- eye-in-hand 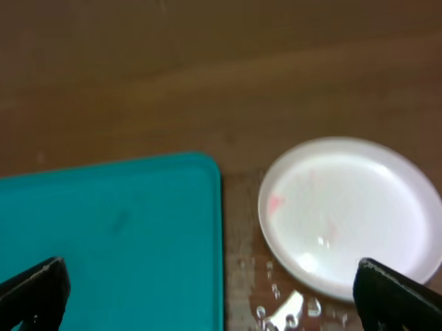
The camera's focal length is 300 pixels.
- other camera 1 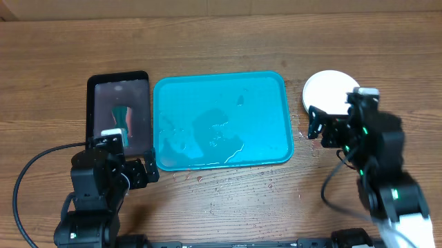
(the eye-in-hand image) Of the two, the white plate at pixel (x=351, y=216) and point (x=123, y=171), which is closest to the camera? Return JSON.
{"value": "white plate at pixel (x=351, y=216)"}

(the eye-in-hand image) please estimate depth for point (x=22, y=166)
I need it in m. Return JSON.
{"value_m": 0.507}

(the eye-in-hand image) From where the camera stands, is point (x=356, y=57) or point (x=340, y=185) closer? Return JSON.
{"value": "point (x=340, y=185)"}

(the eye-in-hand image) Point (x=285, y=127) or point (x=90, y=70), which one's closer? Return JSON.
{"value": "point (x=285, y=127)"}

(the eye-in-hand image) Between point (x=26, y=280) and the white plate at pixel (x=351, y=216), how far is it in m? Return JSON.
{"value_m": 0.334}

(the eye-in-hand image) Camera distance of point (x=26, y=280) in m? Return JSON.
{"value_m": 0.073}

